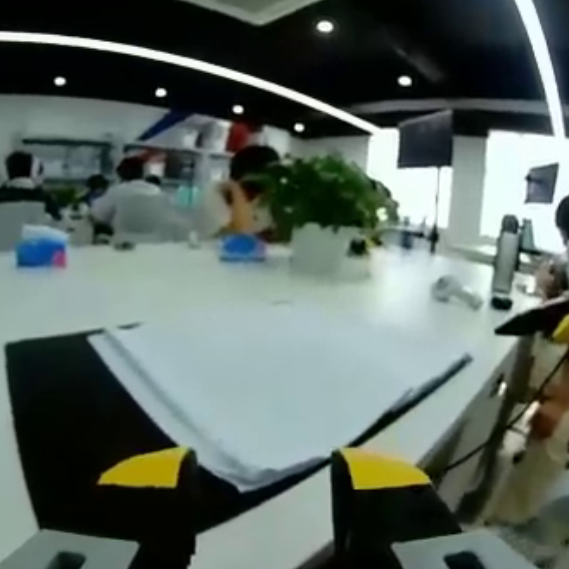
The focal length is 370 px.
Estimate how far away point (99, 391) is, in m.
0.288
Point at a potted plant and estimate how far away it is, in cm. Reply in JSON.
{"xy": [322, 201], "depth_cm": 84.8}
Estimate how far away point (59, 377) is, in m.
0.298
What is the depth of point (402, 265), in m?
1.241
